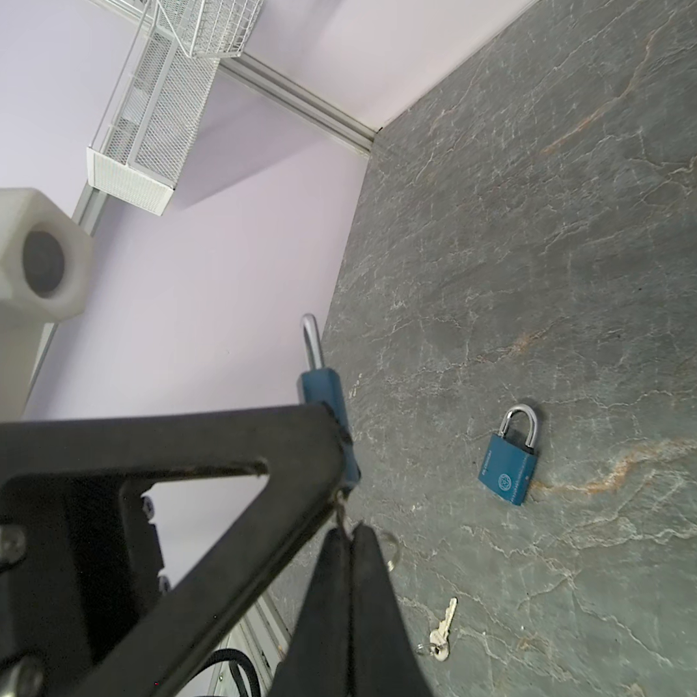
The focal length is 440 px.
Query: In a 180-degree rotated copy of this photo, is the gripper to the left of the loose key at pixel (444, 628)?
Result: no
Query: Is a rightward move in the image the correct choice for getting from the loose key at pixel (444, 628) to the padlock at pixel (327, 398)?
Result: no
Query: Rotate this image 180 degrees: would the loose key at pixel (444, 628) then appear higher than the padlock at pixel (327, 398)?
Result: yes
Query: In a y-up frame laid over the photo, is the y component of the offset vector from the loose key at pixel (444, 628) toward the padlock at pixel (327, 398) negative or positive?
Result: positive
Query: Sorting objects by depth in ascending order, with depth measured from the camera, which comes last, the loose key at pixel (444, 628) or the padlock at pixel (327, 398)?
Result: the loose key
